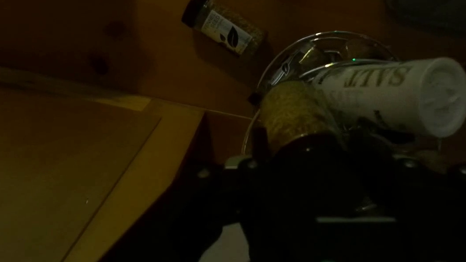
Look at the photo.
Query: Please estimate the real-world length of the jar seen at 226,27, taking its longest visible dimension. (Unit: inches) Round it.
Result: 3
Query: How far off is the jar seen at 226,27 from whoever took this picture, in inches? Round it.
Result: 14
Query: Tell me if the jar seen at 226,27 is wider than 0.6 inches.
Result: Yes.
